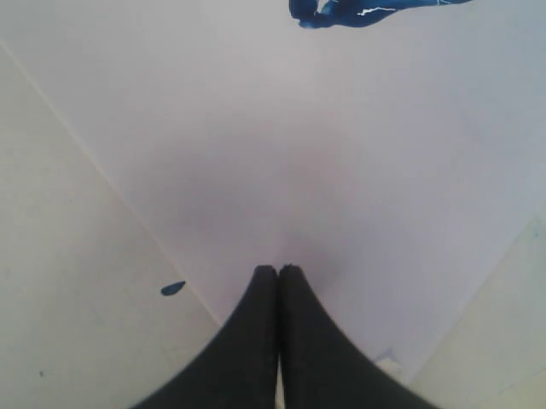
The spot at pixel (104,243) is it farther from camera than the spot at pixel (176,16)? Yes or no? no
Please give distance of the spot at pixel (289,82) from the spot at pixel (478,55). Approximately 0.097 m.
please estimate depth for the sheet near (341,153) Approximately 0.155 m.
